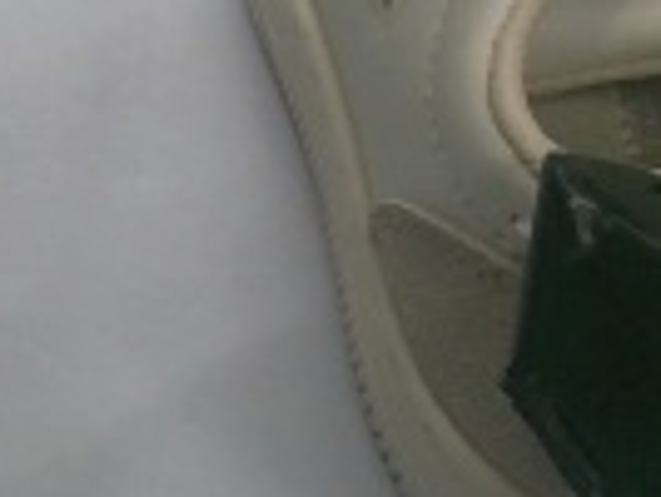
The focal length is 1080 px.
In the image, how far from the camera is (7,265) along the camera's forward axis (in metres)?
0.154

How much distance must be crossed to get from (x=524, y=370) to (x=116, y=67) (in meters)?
0.099

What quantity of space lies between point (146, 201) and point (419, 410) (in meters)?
0.055

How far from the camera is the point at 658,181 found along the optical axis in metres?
0.094

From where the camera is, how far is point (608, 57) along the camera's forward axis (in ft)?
0.455

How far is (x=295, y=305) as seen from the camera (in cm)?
16.4

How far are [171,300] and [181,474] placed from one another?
2.6cm

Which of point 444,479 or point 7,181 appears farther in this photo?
point 7,181

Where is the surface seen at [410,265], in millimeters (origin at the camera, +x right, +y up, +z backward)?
(9, -2, -134)

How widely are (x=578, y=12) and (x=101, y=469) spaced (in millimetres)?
84

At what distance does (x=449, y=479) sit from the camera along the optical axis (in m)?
0.139

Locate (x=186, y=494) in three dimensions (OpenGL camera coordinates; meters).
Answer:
(-0.020, -0.033, -0.146)

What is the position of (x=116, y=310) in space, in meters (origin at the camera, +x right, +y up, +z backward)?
(-0.031, -0.009, -0.156)

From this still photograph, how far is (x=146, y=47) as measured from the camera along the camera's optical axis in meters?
0.180

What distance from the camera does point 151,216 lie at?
0.541ft

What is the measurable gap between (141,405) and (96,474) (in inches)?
0.47

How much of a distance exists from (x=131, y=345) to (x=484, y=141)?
0.067 metres

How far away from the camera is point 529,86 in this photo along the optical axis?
14.0cm

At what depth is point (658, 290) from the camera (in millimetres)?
87
